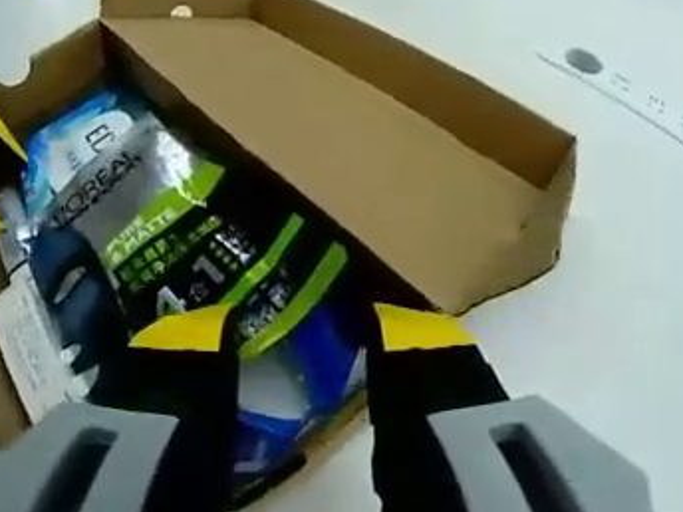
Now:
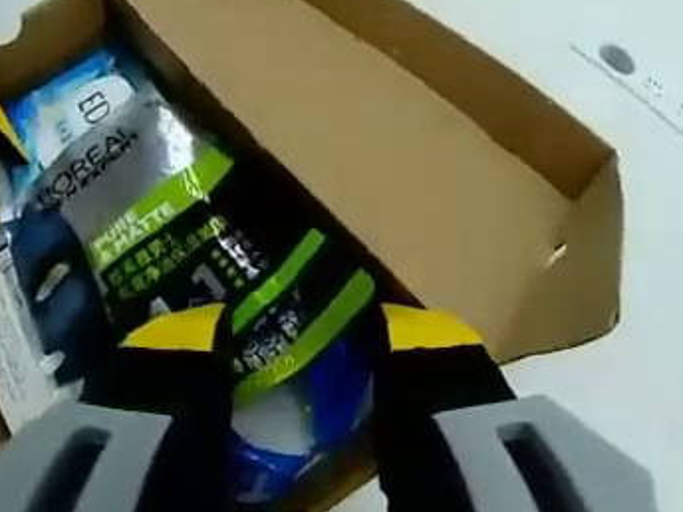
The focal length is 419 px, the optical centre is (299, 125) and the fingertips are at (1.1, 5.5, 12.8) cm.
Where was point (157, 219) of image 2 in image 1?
[161, 222]
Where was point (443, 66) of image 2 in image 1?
[412, 82]
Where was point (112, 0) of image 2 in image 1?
[111, 45]
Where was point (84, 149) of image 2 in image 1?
[93, 172]
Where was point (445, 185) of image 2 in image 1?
[413, 179]
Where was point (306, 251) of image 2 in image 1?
[289, 233]
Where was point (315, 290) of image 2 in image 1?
[299, 265]
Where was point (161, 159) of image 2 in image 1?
[162, 175]
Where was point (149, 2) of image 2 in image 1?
[145, 43]
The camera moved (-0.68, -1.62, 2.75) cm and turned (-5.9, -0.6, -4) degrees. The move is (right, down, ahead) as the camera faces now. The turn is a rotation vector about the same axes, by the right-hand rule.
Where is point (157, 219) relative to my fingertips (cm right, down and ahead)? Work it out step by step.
Same point in image 1: (161, 222)
Lens distortion: small
Corrected for the turn = (161, 222) rotated by (5.9, 0.6, 4) degrees = (163, 168)
Shift in y = 168 - 219 = -51 px
Pixels from centre = 168 - 125 = 43 px
Depth = (focal length × move down - pixels from centre × move ahead) / shift = (419 × (-1.62) - 43 × 2.75) / (-51) = (-678.78 - 118.25) / (-51) = -797.03 / (-51) = 15.6 cm
Right of the camera ≈ -5.6 cm
Down from the camera ≈ 3.7 cm
From the fingertips = (right, down, depth) - fingertips = (-5.6, 3.7, 15.6) - (1.1, 5.5, 12.8) = (-6.7, -1.8, 2.8) cm
Between the fingers? no
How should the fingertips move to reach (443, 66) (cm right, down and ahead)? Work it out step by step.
Same point in image 1: (412, 82)
Lens distortion: too large to triangulate
Estimated depth ≈ 25.0 cm
Right of the camera ≈ 9.1 cm
Down from the camera ≈ -3.7 cm
From the fingertips = (right, down, depth) - fingertips = (9.1, -3.7, 25.0) - (1.1, 5.5, 12.8) = (8.0, -9.2, 12.2) cm
Between the fingers? no
